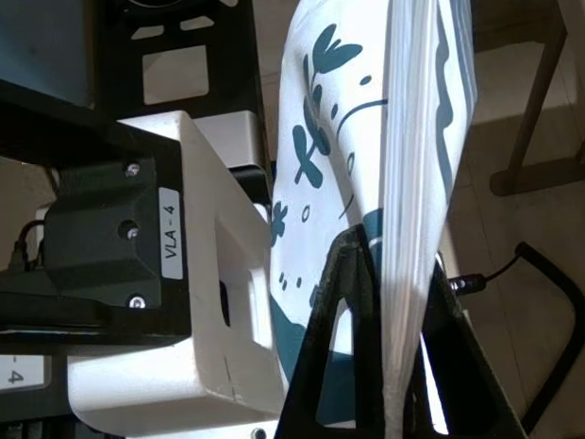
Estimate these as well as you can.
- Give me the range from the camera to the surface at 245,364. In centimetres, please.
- 34.8 cm.
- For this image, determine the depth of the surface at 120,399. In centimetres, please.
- 26.5 cm.
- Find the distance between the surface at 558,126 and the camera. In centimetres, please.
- 103.0 cm.
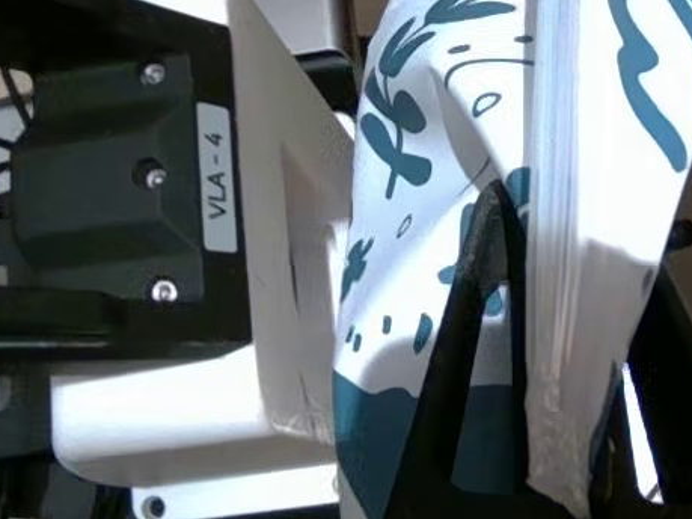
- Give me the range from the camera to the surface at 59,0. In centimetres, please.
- 24.3 cm.
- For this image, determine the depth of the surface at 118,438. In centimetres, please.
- 27.5 cm.
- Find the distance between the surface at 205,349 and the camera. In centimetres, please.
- 25.9 cm.
